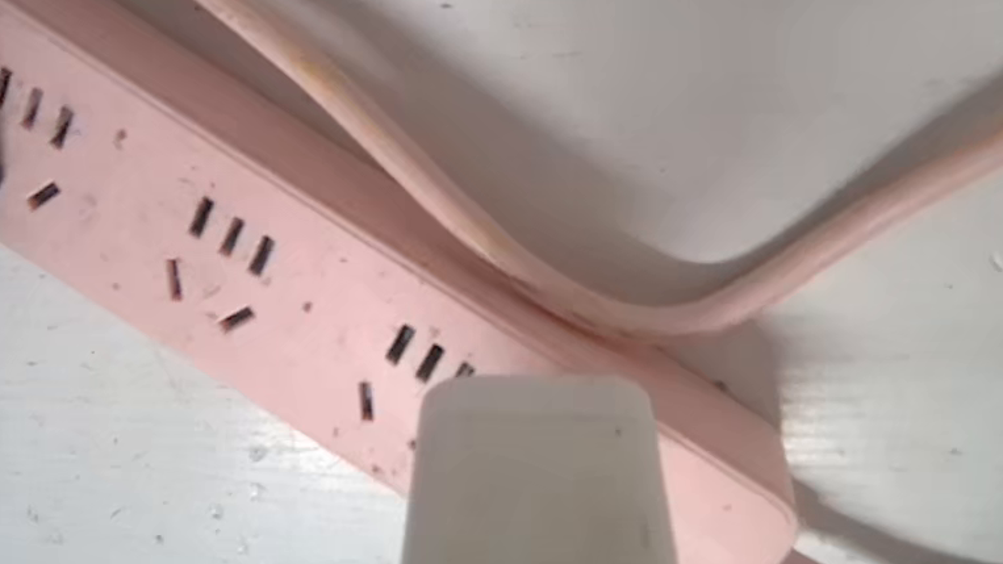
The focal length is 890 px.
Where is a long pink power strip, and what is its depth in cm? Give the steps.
Position in the image: (246, 243)
Edge pixels: (154, 335), (293, 119)
Size in pixels = √((293 − 154)² + (335 − 119)²) = 257 px
Actual size ≈ 4.7 cm
Distance from the camera = focal length × actual size ÷ size in pixels = 890 × 4.7 ÷ 257 = 16.3 cm
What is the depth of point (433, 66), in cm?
17.2
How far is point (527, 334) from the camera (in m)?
0.162
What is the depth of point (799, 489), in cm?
18.8
